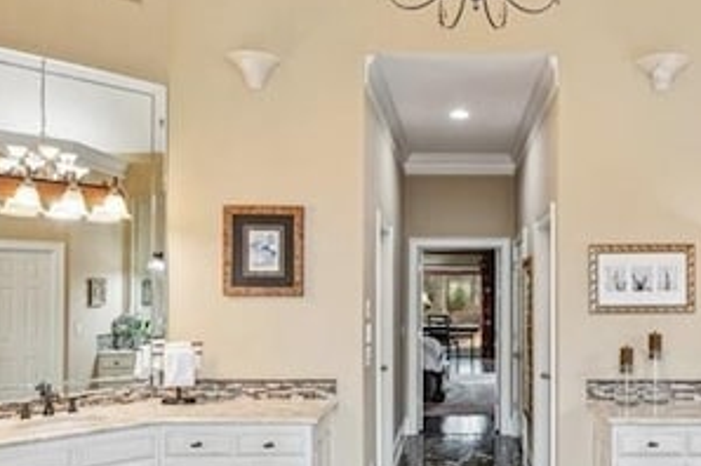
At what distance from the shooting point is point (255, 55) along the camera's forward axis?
443 cm

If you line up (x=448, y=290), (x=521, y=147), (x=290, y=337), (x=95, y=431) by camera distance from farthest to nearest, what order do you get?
(x=448, y=290) → (x=521, y=147) → (x=290, y=337) → (x=95, y=431)

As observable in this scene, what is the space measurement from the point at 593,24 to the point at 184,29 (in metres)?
2.55

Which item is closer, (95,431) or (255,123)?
(95,431)

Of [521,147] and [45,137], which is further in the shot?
[521,147]

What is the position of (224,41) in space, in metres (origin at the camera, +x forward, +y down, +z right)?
(4.64, -1.17, -0.74)

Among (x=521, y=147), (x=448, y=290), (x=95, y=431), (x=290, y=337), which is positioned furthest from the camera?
(x=448, y=290)

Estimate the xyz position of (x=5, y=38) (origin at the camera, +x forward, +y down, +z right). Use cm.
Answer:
(425, -102, -181)

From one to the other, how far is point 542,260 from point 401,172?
2.70m

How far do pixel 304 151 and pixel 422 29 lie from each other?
106cm

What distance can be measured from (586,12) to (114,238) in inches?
126

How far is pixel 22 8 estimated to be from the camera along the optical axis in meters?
4.31

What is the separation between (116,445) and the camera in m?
3.76

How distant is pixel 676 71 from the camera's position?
4104 mm

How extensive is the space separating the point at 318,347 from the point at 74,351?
138cm

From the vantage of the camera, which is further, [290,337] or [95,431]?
[290,337]

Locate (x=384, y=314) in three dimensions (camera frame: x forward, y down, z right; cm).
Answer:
(575, 69, 31)

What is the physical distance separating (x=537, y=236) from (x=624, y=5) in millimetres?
1758

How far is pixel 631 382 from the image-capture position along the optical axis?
13.3 feet

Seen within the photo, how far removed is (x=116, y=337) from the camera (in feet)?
14.4

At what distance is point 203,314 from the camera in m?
4.49

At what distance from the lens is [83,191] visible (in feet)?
14.4

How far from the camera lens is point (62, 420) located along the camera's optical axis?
155 inches
